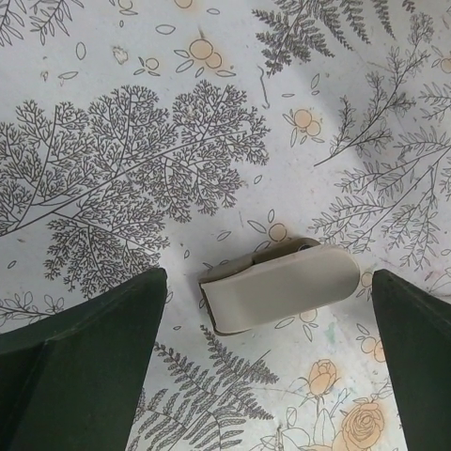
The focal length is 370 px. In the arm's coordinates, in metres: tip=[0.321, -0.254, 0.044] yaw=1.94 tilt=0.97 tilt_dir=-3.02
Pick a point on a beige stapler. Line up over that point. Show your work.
Beige stapler: pixel (296, 276)
Going straight down, the gripper lands at: (267, 276)
Gap right in the picture ~ 0.010 m
Gap up in the picture ~ 0.000 m
Picture right, in the arm's axes = (cos(yaw), sin(yaw)) = (cos(1.94), sin(1.94)) = (-0.361, 0.933)
Picture up, in the arm's axes = (-sin(yaw), cos(yaw)) = (-0.933, -0.361)
Move = gap right * picture right + gap up * picture up = 0.010 * (-0.361, 0.933) + 0.000 * (-0.933, -0.361) = (-0.004, 0.009) m
New position = tip + move = (0.321, -0.254) + (-0.004, 0.009) = (0.317, -0.245) m
Length of the move = sqrt((-0.004)**2 + 0.009**2) = 0.010 m
Lined up before the move (within 0.02 m)? 0.010 < 0.02, so yes
